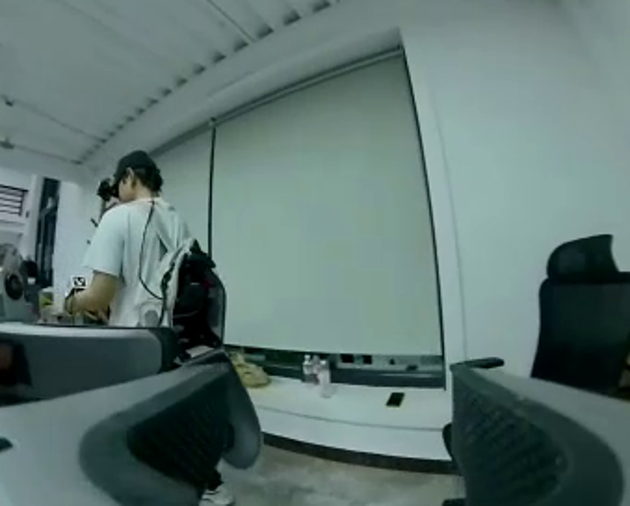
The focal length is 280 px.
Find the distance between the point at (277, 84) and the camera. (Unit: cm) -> 190.5 cm from the camera.
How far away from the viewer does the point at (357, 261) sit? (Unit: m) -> Estimated at 1.608 m.
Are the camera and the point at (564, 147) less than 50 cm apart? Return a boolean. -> False
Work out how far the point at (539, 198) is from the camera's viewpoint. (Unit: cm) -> That's 101.3 cm.
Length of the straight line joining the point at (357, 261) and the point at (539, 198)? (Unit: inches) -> It comes to 39.4 in.
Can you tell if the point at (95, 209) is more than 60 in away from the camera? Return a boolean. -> True
